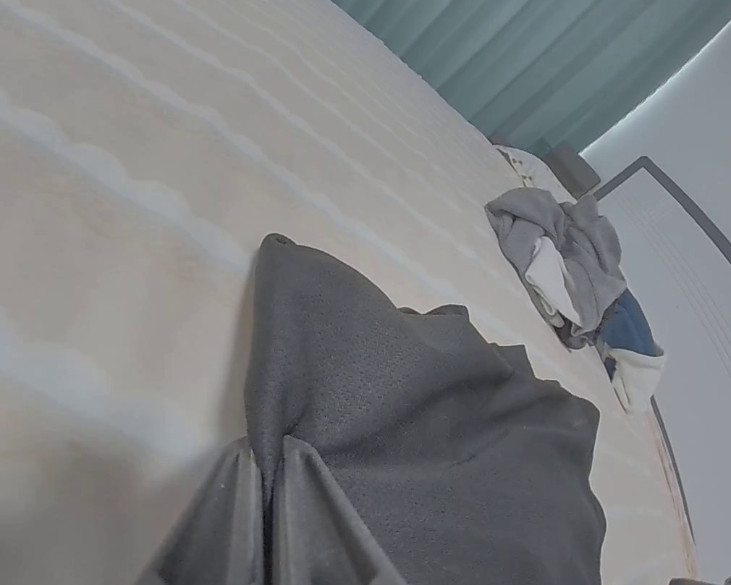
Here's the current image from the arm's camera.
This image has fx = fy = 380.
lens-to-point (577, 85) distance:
1454 mm
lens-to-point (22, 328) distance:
72 mm
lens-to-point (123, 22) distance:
164 mm
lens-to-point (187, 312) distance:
117 mm
